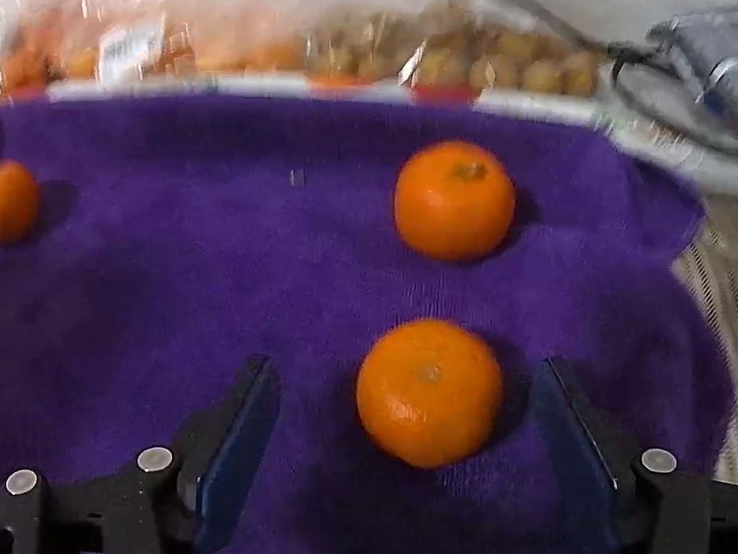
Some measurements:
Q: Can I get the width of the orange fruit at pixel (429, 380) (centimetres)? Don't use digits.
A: four centimetres
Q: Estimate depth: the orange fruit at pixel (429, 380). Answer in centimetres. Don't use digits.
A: eleven centimetres
